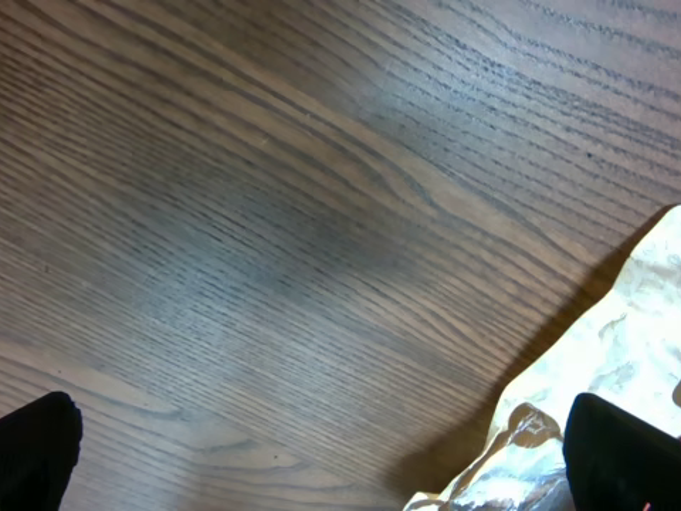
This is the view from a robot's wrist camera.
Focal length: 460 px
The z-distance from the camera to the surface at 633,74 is 0.170 m.
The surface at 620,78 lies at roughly 0.170 m from the camera.
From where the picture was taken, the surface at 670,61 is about 0.169 m away.
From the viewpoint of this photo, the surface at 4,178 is 0.179 m away.
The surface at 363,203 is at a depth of 0.186 m.
